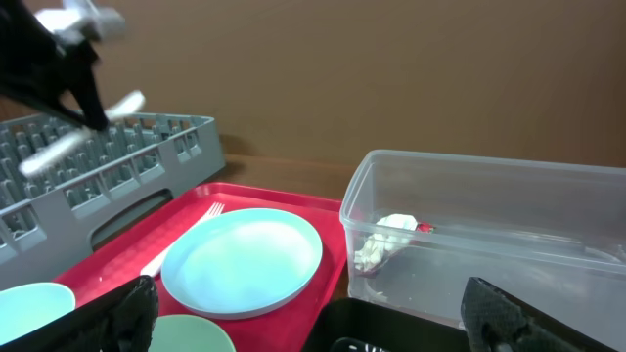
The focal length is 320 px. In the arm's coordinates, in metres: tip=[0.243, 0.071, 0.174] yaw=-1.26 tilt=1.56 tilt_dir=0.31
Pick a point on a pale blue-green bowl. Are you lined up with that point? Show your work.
Pale blue-green bowl: pixel (35, 303)
Where the gripper would land if it went straight down: below the image
Offset right in the image ≈ -0.264 m
Offset up in the image ≈ 0.144 m
Image right, in the arm's axes = (cos(yaw), sin(yaw)) = (cos(-1.26), sin(-1.26)) = (0.306, -0.952)
Image up, in the arm's axes = (-sin(yaw), cos(yaw)) = (0.952, 0.306)
Move = offset right * image right + offset up * image up = -0.264 * (0.306, -0.952) + 0.144 * (0.952, 0.306) = (0.056, 0.295) m
Target = tip + move = (0.243, 0.071) + (0.056, 0.295) = (0.299, 0.366) m
Length of the move = sqrt(0.056^2 + 0.295^2) = 0.300 m
Lined up (within 0.02 m)? 0.300 >= 0.02, so no
